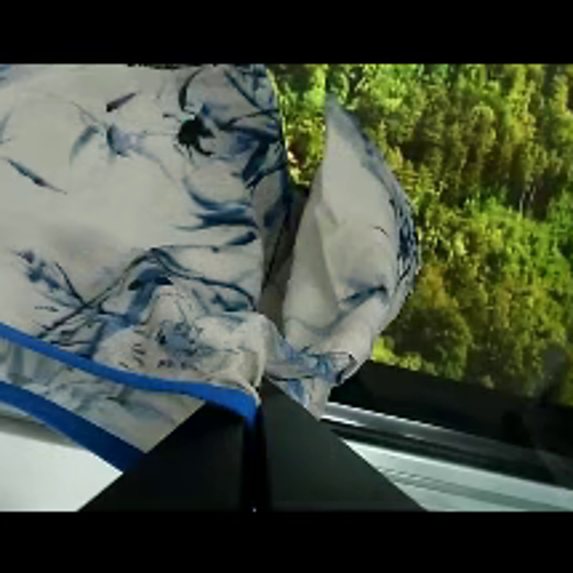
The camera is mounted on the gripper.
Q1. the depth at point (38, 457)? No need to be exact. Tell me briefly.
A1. Seen from the camera, point (38, 457) lies at a depth of 42 centimeters.

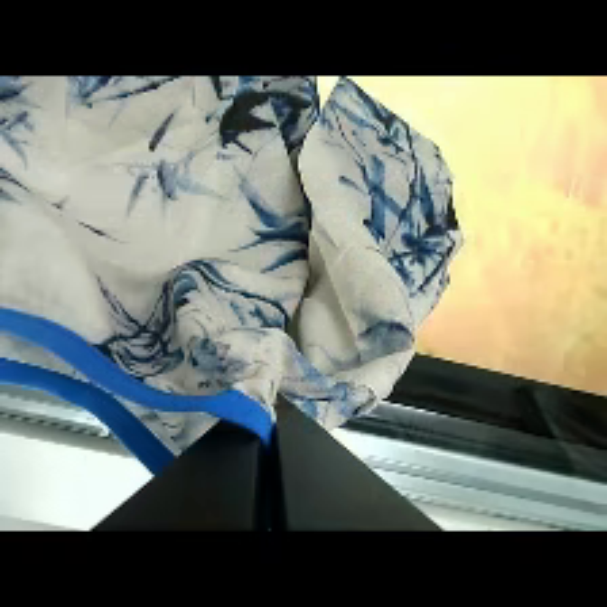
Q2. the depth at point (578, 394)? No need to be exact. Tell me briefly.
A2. Seen from the camera, point (578, 394) lies at a depth of 39 centimeters.

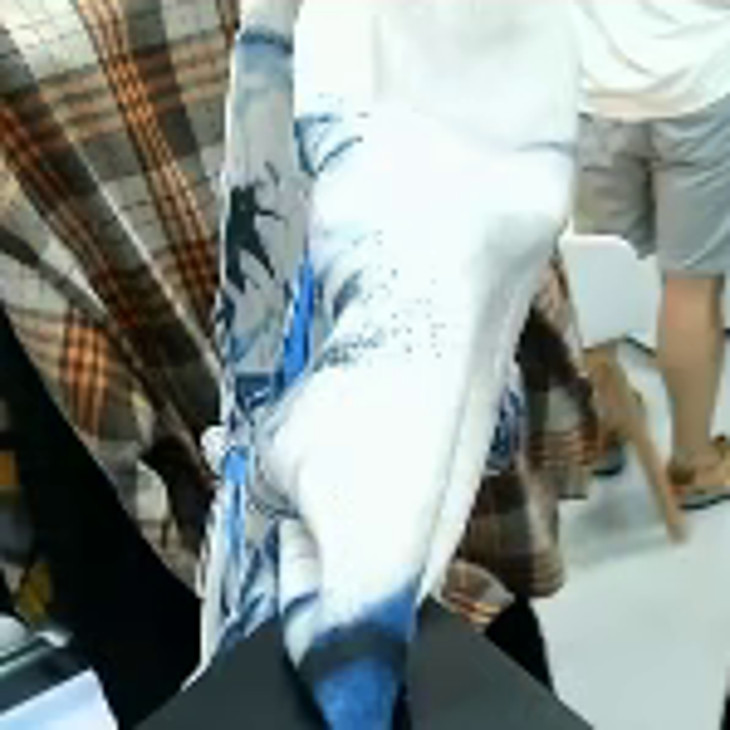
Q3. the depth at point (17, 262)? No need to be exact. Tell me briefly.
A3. Seen from the camera, point (17, 262) lies at a depth of 68 centimeters.

